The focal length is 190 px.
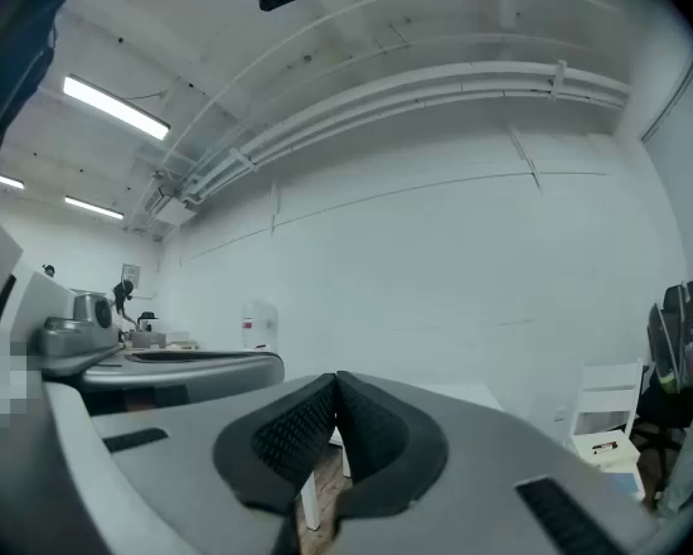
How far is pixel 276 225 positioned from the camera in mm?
1905

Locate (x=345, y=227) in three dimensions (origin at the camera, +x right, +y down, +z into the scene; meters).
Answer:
(-0.003, -0.419, 1.572)

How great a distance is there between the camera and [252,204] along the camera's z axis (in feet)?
7.018

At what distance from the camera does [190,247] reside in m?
2.743

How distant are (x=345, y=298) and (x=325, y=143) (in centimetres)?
169.1

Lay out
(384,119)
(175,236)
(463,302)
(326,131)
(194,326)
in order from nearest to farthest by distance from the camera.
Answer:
(463,302), (326,131), (384,119), (194,326), (175,236)

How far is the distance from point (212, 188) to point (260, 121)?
1.024m

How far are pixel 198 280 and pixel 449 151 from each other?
350.4 centimetres

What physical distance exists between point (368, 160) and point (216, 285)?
237.1 cm

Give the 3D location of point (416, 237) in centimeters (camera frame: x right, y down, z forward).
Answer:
(50.8, -28.7, 133.3)

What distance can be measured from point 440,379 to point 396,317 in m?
0.522

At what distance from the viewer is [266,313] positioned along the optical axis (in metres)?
1.677

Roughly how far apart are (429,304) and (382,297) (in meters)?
0.330

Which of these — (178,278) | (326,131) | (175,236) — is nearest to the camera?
(326,131)

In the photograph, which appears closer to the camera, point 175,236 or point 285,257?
point 285,257

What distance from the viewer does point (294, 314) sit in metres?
1.657

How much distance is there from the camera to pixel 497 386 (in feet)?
3.206

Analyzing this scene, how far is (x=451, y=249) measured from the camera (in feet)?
4.021

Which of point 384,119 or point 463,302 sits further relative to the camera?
point 384,119

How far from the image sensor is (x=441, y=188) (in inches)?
51.05

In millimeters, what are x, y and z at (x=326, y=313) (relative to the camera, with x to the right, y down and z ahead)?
(-158, 293, 1529)

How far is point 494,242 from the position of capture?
1112mm

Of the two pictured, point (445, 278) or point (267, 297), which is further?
point (267, 297)
